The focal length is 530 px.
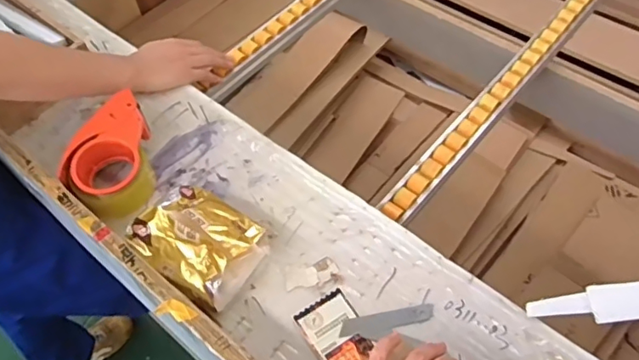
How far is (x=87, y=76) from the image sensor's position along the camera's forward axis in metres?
0.715

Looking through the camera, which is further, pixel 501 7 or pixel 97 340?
pixel 501 7

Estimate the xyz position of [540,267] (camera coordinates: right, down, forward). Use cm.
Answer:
(49.4, 19.6, 118.7)

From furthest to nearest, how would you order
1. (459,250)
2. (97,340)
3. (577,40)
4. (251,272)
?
(577,40), (97,340), (459,250), (251,272)

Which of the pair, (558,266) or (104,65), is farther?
(558,266)

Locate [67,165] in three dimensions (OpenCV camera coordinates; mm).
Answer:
(-307, -17, 649)

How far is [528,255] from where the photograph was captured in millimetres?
1199

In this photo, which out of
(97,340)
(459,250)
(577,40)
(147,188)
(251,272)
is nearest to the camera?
(251,272)

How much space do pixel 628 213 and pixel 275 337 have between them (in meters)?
1.060

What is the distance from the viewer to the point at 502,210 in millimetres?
1310

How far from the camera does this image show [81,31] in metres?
0.868

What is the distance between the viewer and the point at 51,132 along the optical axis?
2.455 ft

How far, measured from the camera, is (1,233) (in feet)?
2.536

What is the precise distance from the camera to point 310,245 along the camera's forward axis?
637 mm

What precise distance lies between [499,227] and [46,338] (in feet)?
3.759

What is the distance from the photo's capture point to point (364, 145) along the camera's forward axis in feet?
4.809

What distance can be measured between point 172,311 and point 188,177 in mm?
214

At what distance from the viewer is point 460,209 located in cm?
123.9

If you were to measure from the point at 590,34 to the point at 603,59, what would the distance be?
0.095 meters

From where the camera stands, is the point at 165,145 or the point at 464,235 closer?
the point at 165,145

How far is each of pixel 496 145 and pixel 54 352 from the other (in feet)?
4.111

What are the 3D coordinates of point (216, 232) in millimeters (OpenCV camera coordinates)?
(-115, 58, 591)

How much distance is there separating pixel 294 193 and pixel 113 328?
1.053 m
